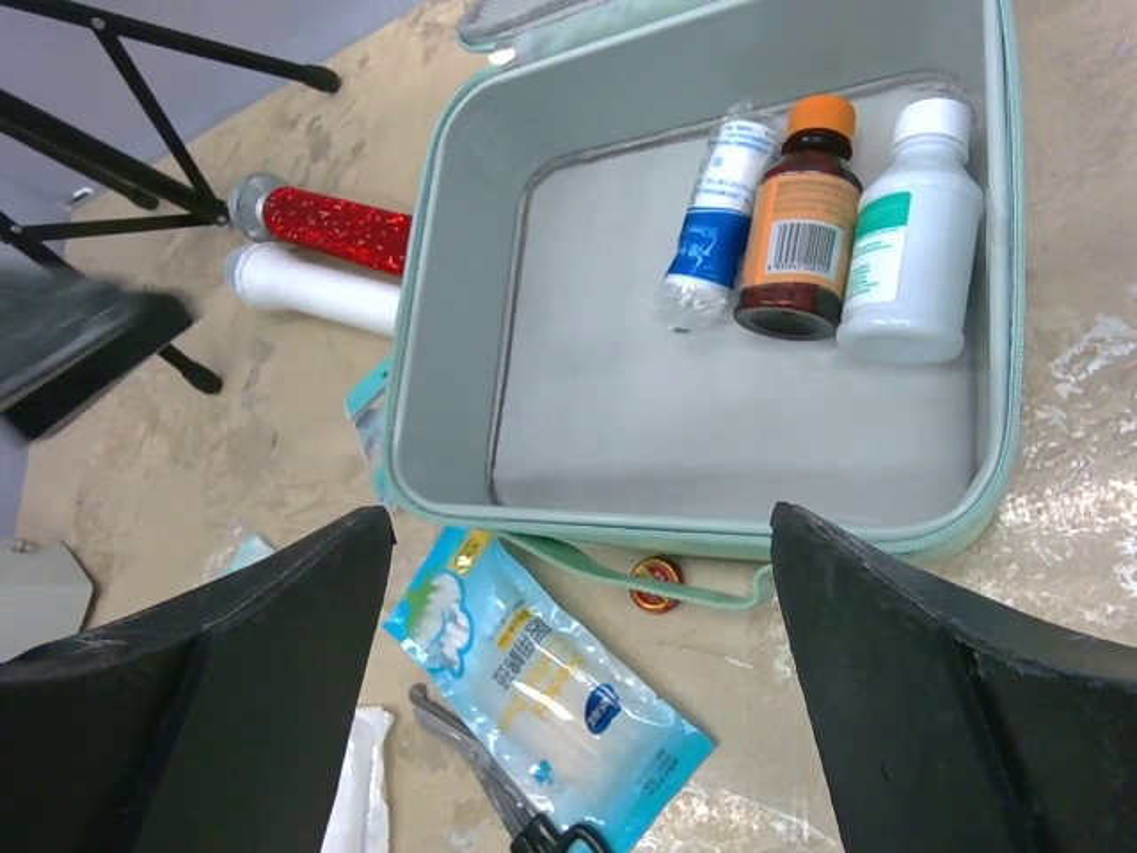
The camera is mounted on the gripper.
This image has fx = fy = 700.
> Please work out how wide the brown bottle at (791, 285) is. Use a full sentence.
The physical width of the brown bottle at (791, 285) comes out to 4.1 centimeters.
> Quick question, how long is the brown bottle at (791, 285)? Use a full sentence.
In real life, the brown bottle at (791, 285) is about 10.4 centimeters long.
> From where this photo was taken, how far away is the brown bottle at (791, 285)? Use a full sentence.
Measured from the camera, the brown bottle at (791, 285) is 27.8 centimeters away.
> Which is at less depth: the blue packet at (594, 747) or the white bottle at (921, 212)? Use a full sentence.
In the depth comparison of the blue packet at (594, 747) and the white bottle at (921, 212), the closer one is the white bottle.
